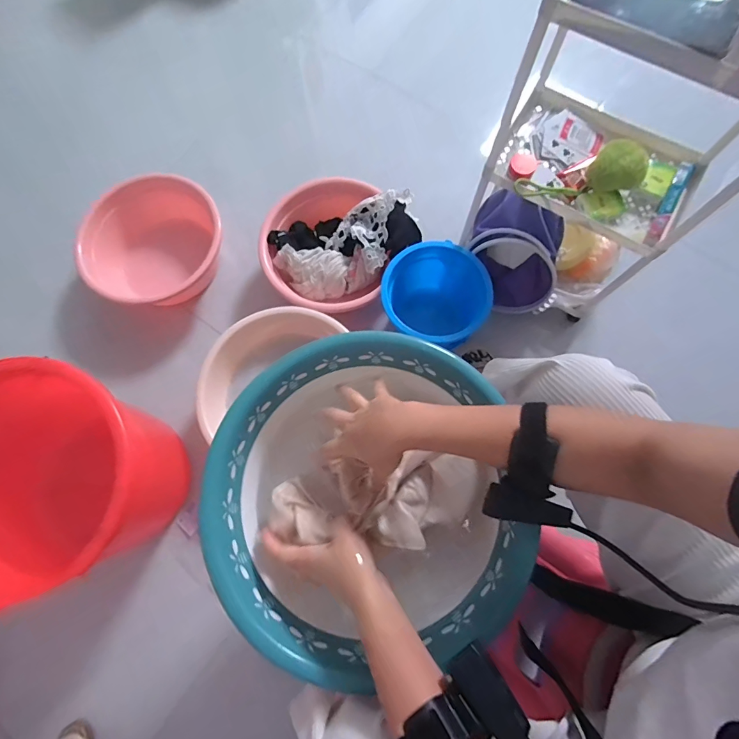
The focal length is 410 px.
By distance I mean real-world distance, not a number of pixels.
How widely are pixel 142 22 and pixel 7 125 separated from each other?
55.0 cm

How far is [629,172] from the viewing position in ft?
2.026

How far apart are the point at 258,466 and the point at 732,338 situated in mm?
1264

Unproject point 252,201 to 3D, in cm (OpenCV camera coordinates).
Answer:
(-53.6, -76.9, 185.4)

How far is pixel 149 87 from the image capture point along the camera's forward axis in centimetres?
148.8

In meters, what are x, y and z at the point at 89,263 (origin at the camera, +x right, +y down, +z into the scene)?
(-0.598, -0.227, 0.868)

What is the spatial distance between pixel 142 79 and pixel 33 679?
69.79 inches

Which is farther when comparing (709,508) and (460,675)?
(460,675)

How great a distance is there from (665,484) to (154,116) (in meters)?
1.936

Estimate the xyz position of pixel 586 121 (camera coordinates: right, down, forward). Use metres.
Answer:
(0.365, -0.418, 0.683)

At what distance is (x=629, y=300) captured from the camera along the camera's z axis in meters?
1.205

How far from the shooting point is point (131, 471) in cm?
56.4

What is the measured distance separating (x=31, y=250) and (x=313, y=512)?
144.6cm

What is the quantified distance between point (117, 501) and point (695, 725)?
594mm

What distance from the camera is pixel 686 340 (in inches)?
46.16

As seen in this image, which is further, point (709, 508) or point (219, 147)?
point (219, 147)

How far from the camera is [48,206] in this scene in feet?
4.433

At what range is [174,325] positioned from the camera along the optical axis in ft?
2.976

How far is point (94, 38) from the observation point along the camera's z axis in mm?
1334

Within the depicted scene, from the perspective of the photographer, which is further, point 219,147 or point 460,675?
point 219,147

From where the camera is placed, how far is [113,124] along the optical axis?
59.21 inches

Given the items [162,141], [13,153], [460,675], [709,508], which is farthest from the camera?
[162,141]

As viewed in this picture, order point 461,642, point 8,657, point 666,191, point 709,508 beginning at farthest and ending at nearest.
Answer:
point 8,657, point 666,191, point 461,642, point 709,508
